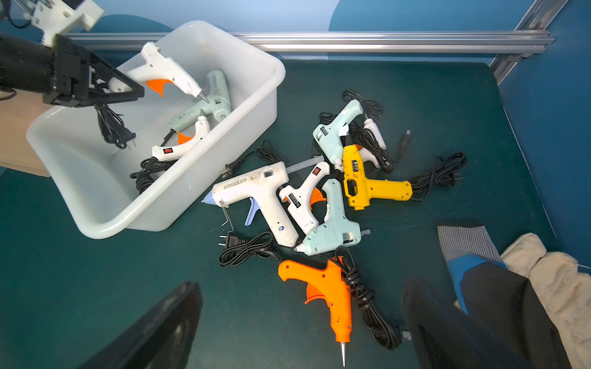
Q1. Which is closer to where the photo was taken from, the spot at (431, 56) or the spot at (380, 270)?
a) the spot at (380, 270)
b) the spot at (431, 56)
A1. a)

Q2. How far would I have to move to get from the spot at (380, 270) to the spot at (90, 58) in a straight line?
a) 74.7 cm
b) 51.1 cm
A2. b)

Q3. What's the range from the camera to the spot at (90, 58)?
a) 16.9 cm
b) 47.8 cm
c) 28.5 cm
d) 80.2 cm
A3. c)

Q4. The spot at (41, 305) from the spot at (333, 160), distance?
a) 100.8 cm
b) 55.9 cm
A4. b)

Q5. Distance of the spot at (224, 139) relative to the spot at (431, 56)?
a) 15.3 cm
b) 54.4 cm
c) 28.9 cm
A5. b)

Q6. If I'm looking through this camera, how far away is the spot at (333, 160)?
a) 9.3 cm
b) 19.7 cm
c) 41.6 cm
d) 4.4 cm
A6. c)

